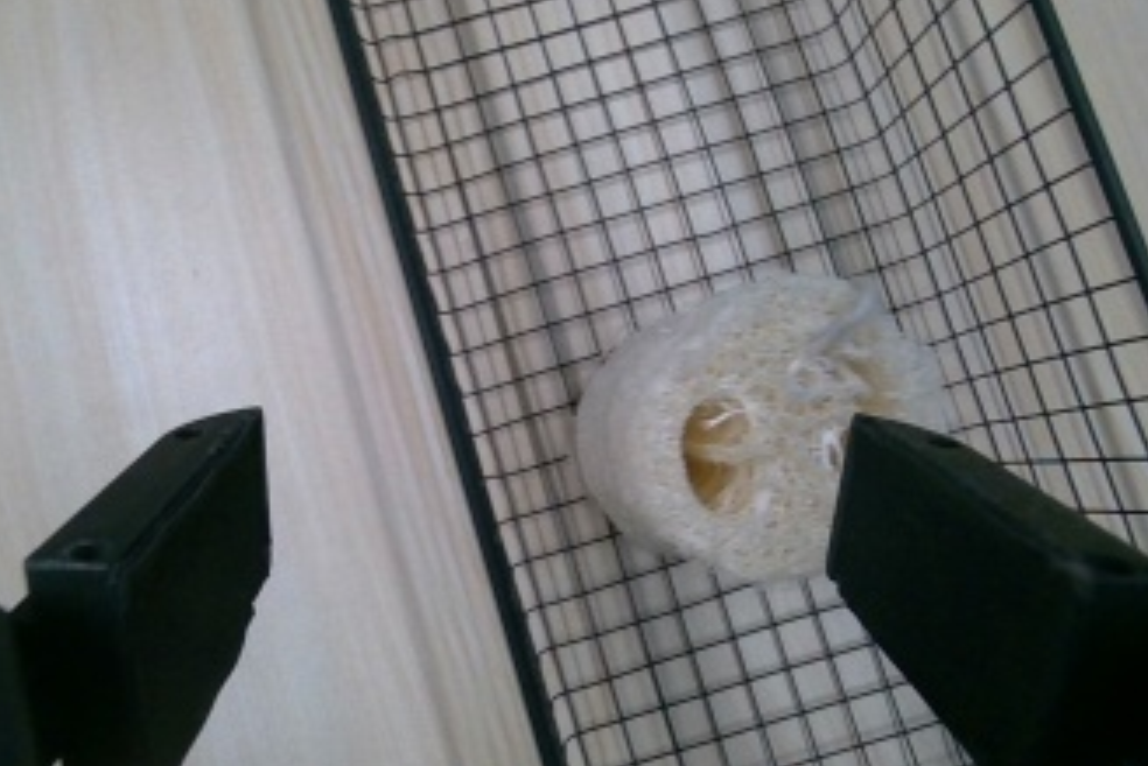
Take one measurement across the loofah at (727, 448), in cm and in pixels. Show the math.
True size ≈ 6.3 cm
Edge pixels: (648, 539), (862, 294)
Size in the image = √((862 - 648)² + (539 - 294)²) = 325 px
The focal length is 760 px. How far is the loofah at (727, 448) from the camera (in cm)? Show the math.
Depth = focal length · true size / size in the image = 760 · 6.3 / 325 = 14.7 cm
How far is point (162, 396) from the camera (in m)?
0.24
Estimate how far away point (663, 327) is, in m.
0.17
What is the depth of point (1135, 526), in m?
0.22
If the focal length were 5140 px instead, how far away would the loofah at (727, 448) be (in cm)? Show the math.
Depth = focal length · true size / size in the image = 5140 · 6.3 / 325 = 99.6 cm
